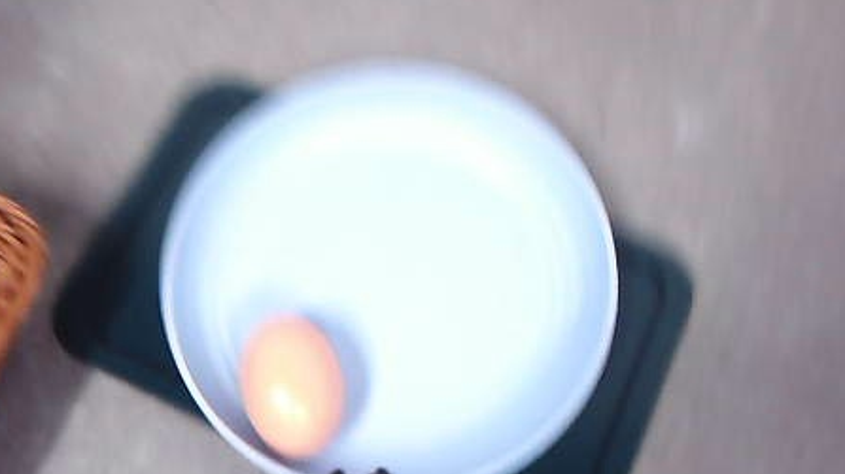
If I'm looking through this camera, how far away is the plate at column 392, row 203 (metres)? 0.409 m
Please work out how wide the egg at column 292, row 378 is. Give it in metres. 0.042 m
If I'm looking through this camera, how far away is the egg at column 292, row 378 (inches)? 13.6 in
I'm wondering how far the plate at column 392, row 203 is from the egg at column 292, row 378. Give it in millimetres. 109 mm
